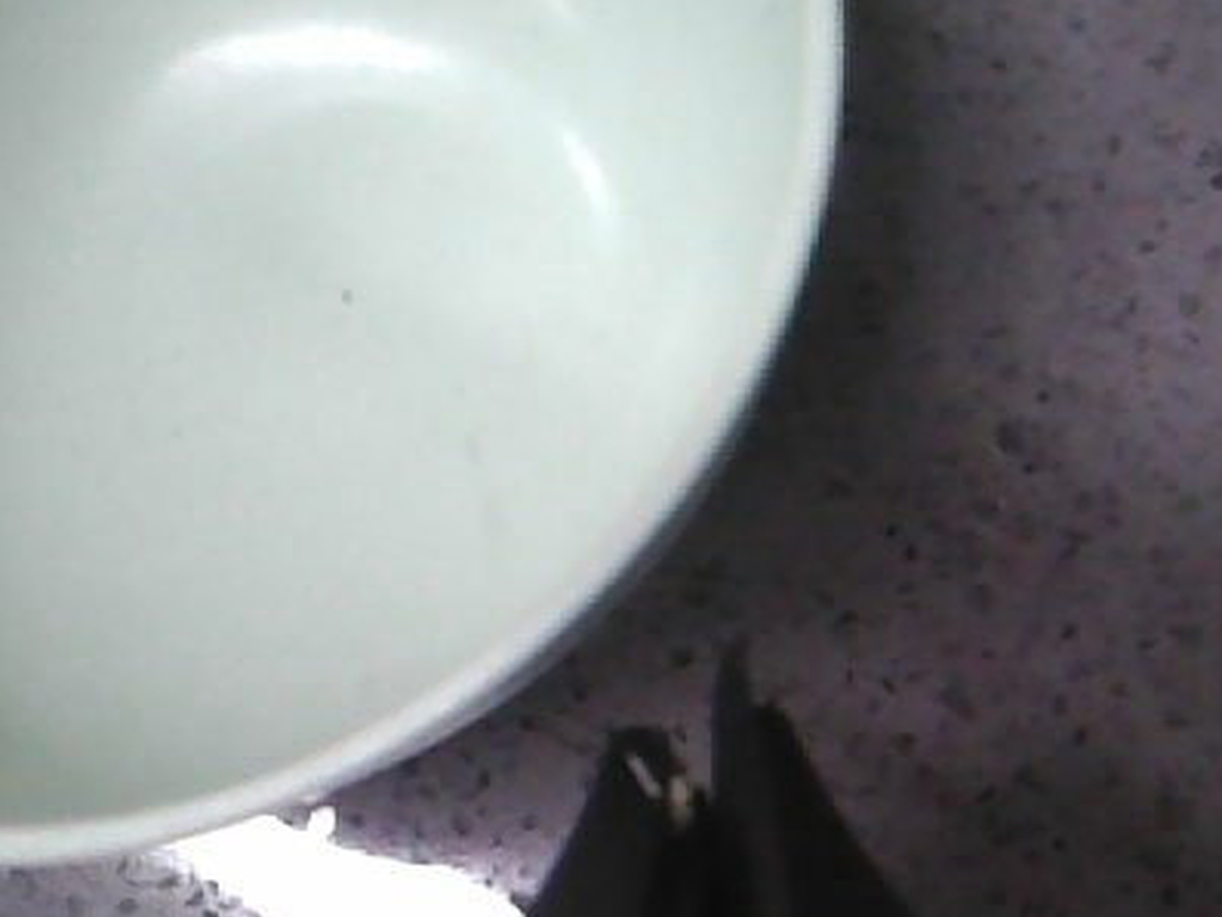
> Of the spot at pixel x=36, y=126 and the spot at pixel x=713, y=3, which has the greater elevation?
spot at pixel x=713, y=3
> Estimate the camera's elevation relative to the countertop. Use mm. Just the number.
170
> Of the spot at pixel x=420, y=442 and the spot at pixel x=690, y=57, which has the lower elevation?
spot at pixel x=420, y=442
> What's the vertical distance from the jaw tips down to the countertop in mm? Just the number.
50
